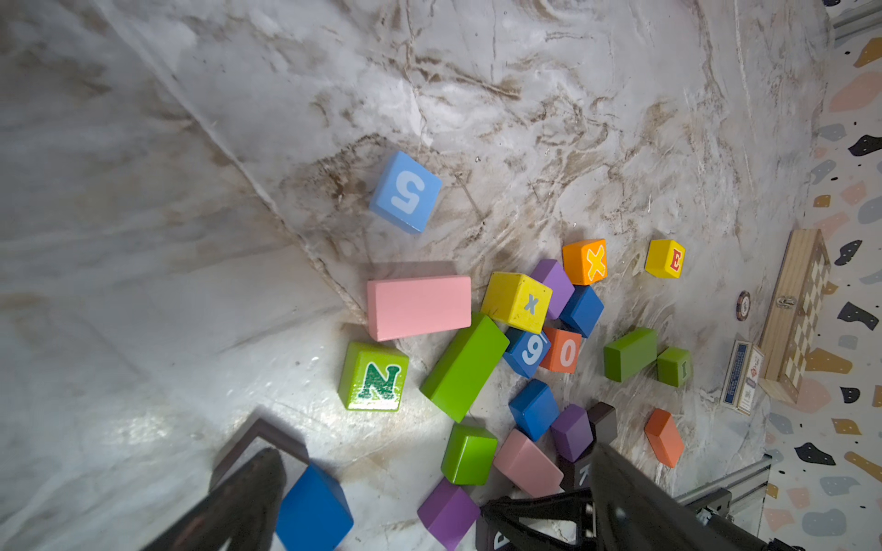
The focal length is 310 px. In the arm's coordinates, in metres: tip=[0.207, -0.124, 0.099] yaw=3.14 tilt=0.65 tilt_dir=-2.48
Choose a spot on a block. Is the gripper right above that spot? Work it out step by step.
Block: pixel (457, 377)
Where the gripper would land: (363, 379)
Error right in the image ≈ 0.059 m
Error up in the image ≈ -0.012 m
Image right, in the arm's axes = (cos(yaw), sin(yaw)) = (cos(3.14), sin(3.14)) = (-1.000, 0.002)
Image up, in the arm's axes = (-sin(yaw), cos(yaw)) = (-0.002, -1.000)
Move = error right × image right + error up × image up = 0.059 × (-1.000, 0.002) + (-0.012) × (-0.002, -1.000) = (-0.059, 0.012) m
Target = tip + move = (0.207, -0.124) + (-0.059, 0.012) = (0.148, -0.112) m
Length of the move = √((-0.059)² + 0.012²) = 0.060 m
Lined up (within 0.02 m)? 0.060 ≥ 0.02, so no
